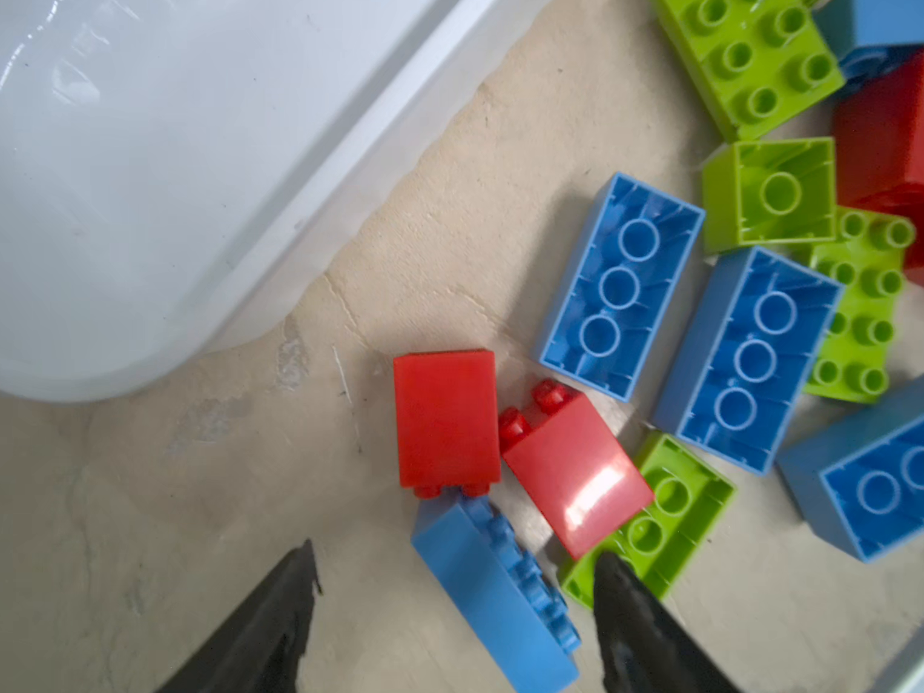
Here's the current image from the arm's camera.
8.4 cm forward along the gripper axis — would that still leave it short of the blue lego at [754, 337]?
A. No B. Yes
A
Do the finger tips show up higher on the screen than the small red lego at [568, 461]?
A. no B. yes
A
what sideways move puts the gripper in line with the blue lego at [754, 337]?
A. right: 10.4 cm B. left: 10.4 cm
A
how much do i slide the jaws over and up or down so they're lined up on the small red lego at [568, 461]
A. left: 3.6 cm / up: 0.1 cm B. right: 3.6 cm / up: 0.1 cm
B
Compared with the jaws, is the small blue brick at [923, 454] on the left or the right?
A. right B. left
A
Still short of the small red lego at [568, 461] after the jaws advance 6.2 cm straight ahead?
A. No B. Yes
A
